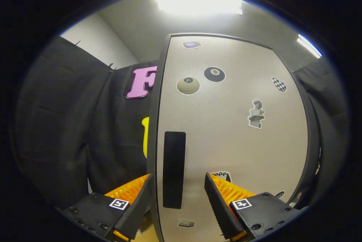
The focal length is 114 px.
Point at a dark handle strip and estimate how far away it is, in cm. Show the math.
Location: (174, 169)
Edge pixels: (162, 169), (184, 170)
Size in pixels = √((184 - 162)² + (170 - 169)²) = 22 px
Actual size ≈ 3.3 cm
Depth = focal length × actual size / size in pixels = 114 × 3.3 / 22 = 17.1 cm
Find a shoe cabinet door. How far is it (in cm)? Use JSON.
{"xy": [235, 146], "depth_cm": 16.6}
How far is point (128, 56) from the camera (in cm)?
193.9
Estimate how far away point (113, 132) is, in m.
0.726
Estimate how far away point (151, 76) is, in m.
0.796
